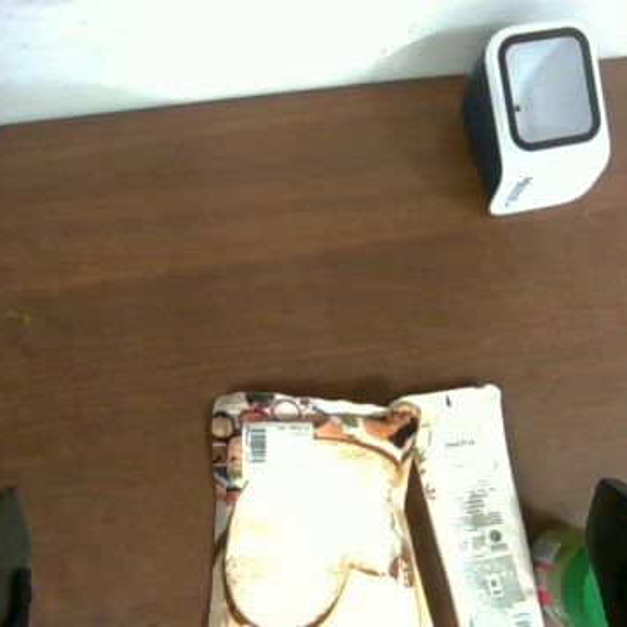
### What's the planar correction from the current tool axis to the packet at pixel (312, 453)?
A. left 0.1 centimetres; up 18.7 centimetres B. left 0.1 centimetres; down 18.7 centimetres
B. left 0.1 centimetres; down 18.7 centimetres

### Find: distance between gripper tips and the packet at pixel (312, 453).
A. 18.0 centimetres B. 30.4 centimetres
B. 30.4 centimetres

